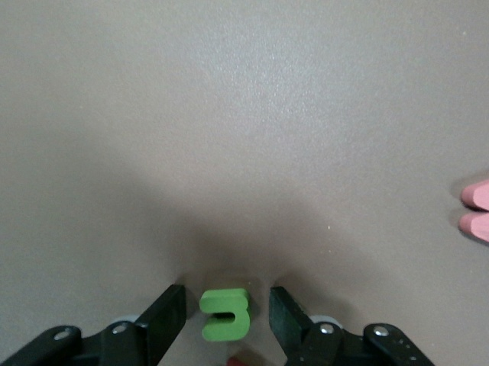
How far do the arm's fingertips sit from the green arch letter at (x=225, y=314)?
1.3 cm
